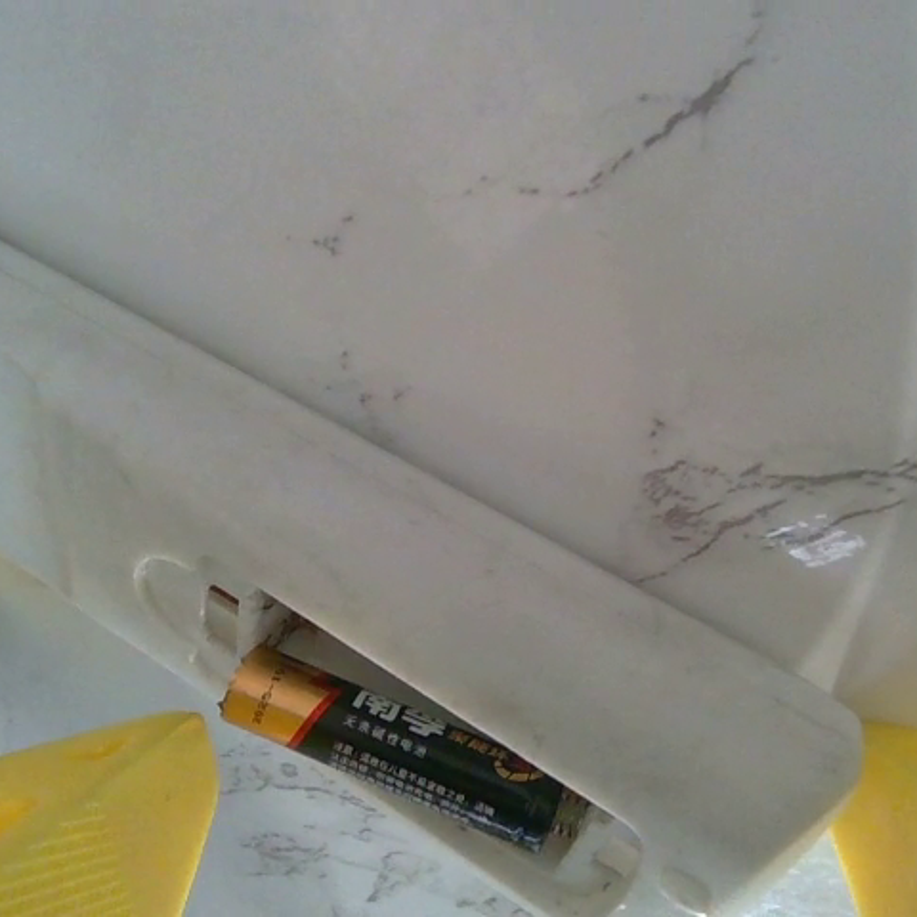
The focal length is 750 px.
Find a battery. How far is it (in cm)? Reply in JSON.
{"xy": [371, 736], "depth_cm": 9.1}
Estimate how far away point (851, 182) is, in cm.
6.1
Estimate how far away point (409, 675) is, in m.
0.080
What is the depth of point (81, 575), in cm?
10.4
